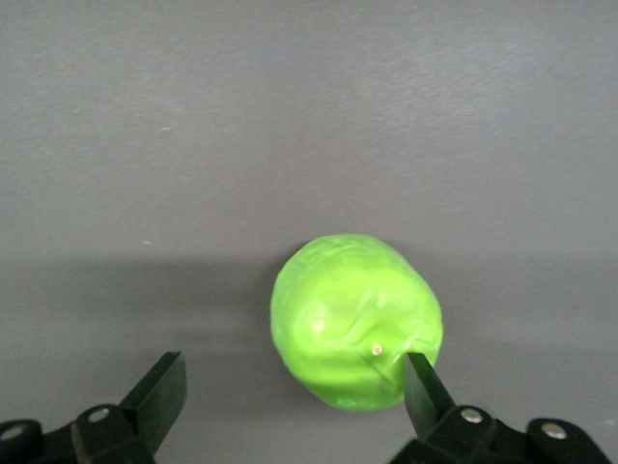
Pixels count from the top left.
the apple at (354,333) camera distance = 0.137 metres
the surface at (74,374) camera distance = 0.211 metres
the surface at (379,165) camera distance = 0.200 metres
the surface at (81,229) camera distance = 0.203 metres
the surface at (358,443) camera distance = 0.215 metres
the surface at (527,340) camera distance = 0.210 metres
